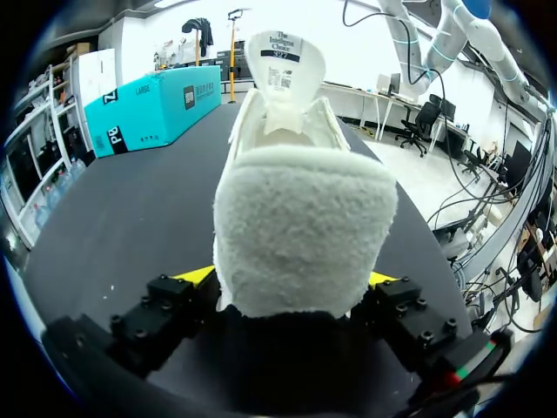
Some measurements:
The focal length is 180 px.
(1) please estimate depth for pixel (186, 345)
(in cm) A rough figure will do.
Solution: 8
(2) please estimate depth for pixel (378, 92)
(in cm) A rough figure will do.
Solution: 241
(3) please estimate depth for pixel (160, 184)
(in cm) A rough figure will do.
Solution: 21
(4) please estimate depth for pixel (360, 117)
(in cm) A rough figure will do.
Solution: 300
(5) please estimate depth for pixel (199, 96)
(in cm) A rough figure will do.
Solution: 40
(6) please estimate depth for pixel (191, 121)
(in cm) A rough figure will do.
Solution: 39
